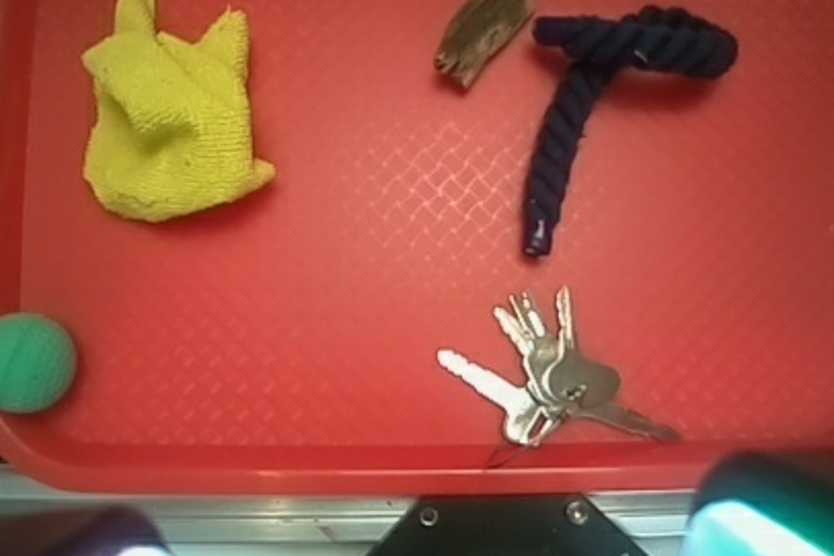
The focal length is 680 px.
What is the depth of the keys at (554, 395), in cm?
28.1
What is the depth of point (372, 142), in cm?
28.7
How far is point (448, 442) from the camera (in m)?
0.28
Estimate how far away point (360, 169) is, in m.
0.29
